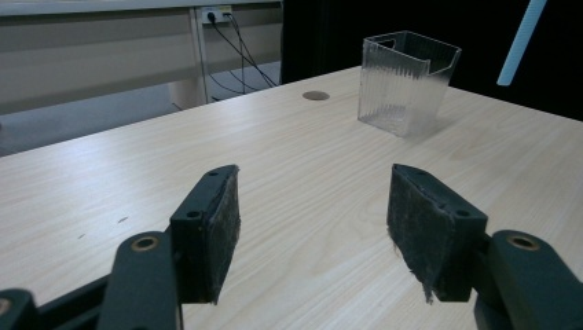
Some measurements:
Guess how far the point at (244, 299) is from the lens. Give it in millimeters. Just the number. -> 205
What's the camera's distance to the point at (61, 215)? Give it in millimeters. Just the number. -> 268
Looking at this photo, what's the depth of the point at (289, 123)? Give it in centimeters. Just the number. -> 44.2
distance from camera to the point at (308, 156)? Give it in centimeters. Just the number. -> 36.4
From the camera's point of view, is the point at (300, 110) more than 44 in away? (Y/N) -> N
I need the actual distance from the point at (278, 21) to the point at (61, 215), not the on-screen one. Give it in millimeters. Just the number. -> 1750
